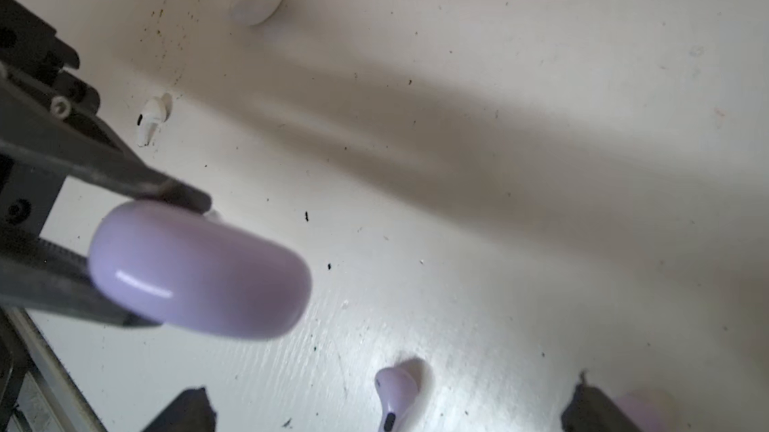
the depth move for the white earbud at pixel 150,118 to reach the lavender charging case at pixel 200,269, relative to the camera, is closer
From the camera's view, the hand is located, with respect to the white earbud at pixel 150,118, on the right.
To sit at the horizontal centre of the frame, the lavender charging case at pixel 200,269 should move right.
